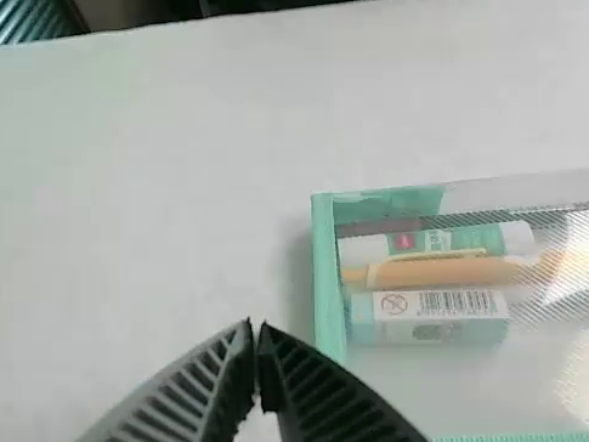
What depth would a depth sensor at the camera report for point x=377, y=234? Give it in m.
0.263 metres.

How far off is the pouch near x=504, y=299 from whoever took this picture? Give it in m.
0.231 metres.

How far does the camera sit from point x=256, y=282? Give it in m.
0.258 metres.

